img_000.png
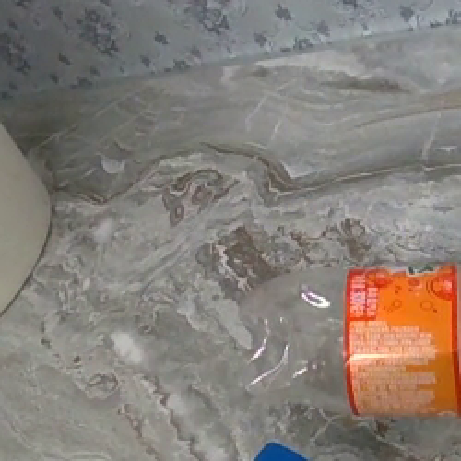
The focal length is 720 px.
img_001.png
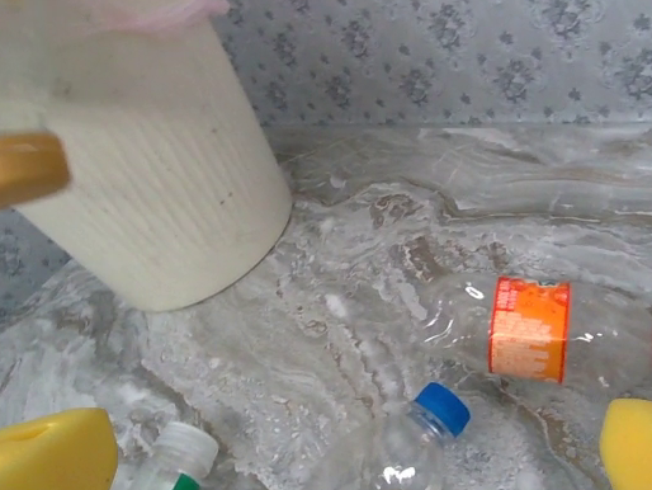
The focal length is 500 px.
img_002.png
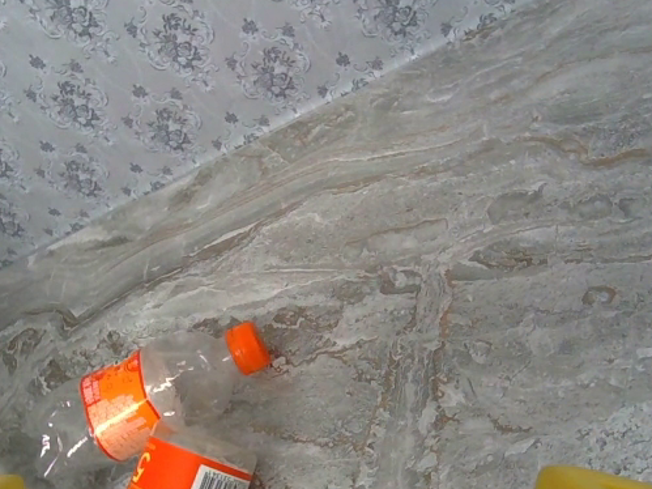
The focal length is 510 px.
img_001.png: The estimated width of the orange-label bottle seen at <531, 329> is 41 mm.
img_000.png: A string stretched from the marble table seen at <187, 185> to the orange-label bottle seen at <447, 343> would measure 251 mm.
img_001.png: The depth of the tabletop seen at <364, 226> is 477 mm.
